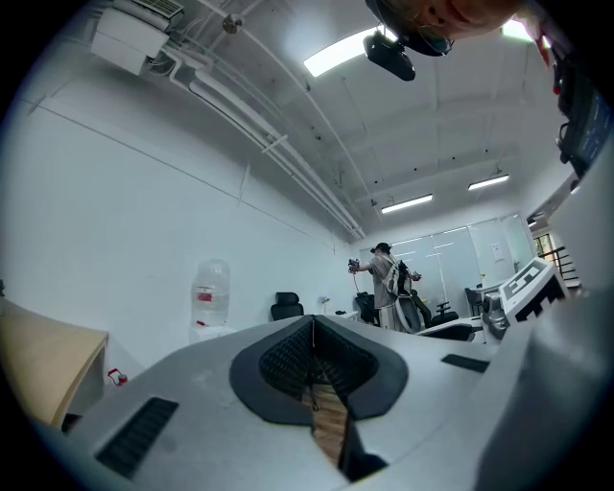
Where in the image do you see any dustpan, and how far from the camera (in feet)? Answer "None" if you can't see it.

None

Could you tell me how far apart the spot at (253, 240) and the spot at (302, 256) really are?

Approximately 3.1 ft.

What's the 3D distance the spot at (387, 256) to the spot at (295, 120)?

Roughly 8.4 ft in a straight line.

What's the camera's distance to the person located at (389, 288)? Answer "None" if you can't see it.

Around 5.0 ft.

